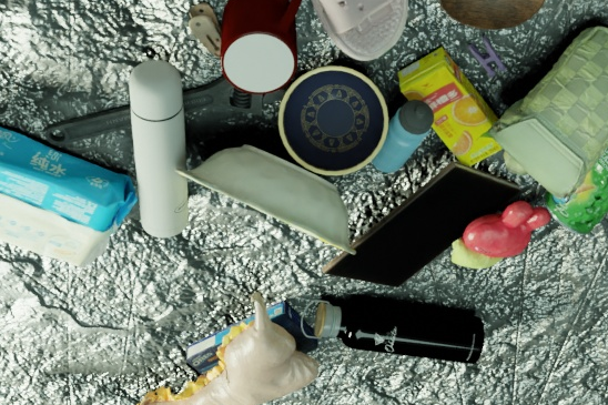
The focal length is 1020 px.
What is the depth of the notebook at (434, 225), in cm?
118.4
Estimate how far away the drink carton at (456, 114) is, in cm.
109.5
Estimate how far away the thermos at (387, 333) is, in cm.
128.6
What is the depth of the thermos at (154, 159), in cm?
106.4
